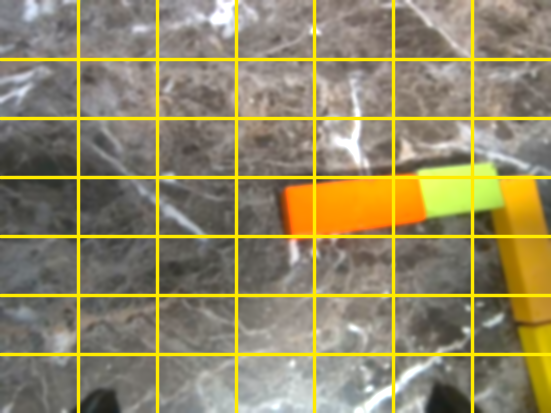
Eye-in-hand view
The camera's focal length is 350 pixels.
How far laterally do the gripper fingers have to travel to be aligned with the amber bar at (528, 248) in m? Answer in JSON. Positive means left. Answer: {"left_m": -0.172}
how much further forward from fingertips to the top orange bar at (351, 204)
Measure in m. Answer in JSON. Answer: {"result_m": 0.126}
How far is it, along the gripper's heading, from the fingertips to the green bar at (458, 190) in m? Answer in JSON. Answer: {"result_m": 0.144}
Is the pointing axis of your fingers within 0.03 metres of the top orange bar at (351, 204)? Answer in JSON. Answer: {"result": false}
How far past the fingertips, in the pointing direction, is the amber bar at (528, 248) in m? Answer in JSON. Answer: {"result_m": 0.130}
